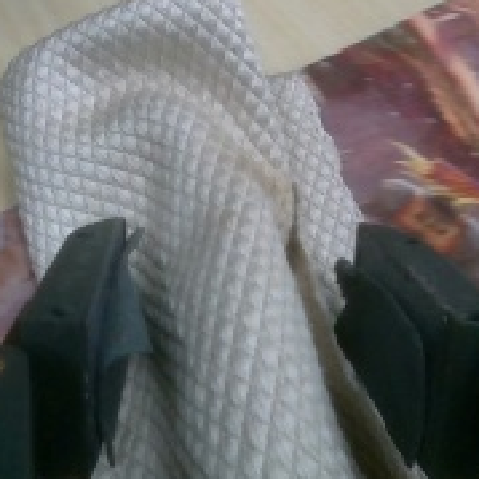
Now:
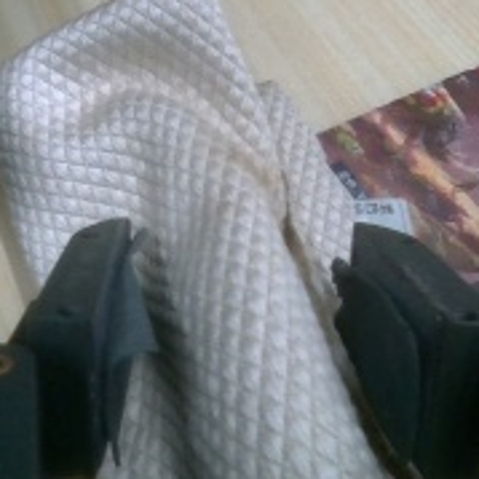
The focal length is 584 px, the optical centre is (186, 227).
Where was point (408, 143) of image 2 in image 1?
hidden
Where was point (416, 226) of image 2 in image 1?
hidden
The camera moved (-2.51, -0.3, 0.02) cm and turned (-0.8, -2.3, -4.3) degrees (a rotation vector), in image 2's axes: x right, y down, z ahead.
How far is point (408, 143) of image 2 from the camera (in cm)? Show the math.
Match in image 1: hidden, so can't triangulate
Estimated depth ≈ 13.3 cm
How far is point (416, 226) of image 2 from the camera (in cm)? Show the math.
Match in image 1: hidden, so can't triangulate
Estimated depth ≈ 12.3 cm
